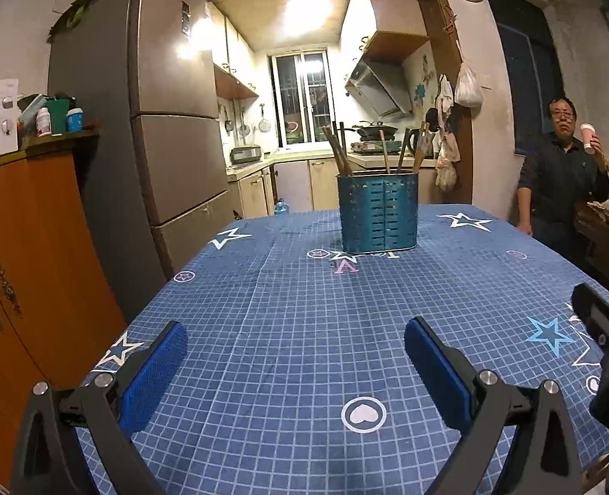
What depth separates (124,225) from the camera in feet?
2.365

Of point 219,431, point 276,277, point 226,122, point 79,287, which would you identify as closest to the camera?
point 219,431

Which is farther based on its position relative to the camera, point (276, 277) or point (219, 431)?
point (276, 277)

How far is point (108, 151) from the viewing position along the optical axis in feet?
2.076

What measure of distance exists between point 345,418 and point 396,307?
0.550 ft

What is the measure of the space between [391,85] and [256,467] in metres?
2.391

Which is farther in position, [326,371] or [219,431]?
[326,371]

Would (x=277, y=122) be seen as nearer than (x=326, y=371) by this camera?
No

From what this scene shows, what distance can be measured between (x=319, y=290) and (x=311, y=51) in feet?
11.978

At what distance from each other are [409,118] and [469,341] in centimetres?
227.4

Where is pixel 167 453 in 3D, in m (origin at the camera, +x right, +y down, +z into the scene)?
(-0.110, 0.167, 0.142)

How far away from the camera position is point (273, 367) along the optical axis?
241 mm

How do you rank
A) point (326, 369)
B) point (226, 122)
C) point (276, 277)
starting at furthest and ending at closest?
point (226, 122) > point (276, 277) > point (326, 369)

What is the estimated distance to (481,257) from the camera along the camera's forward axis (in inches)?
15.48

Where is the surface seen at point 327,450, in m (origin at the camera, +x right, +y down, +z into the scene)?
(0.018, 0.149, 0.151)

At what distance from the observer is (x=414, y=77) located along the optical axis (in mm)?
1661

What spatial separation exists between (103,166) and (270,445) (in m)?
0.910

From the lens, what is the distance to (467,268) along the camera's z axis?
14.54 inches

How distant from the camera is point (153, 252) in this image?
744 mm

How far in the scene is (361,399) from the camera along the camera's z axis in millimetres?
194

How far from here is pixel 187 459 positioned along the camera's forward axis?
140 millimetres

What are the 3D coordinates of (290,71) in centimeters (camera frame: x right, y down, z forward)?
(-17.7, -237.7, 298.3)

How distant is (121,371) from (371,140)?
7.527 feet
